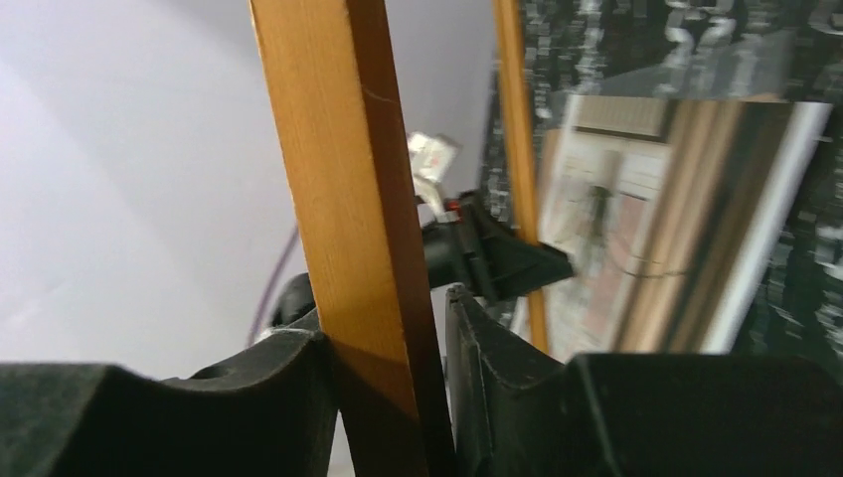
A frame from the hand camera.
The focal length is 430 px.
[INFO] the white strip seen at (809,118) distance from fingertips: 14.8 inches
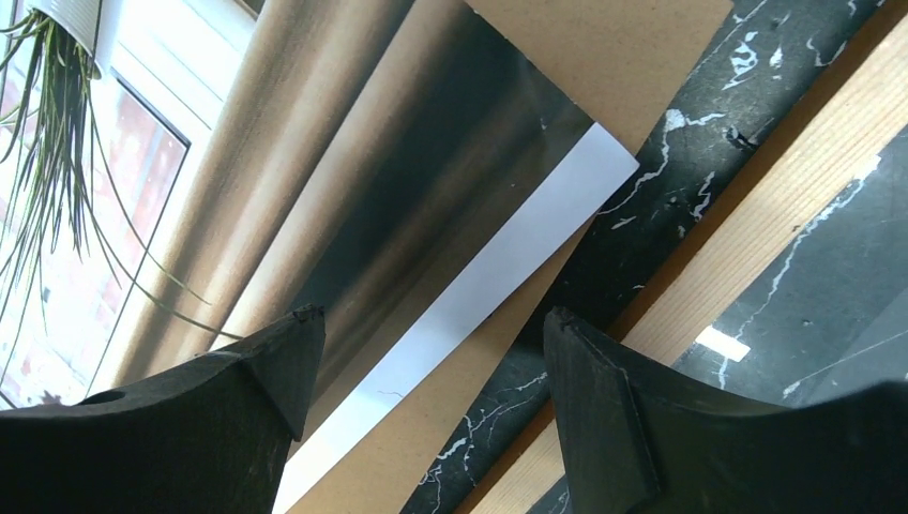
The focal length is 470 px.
[INFO] the white strip seen at (713,339) distance from fingertips: 3.4 inches
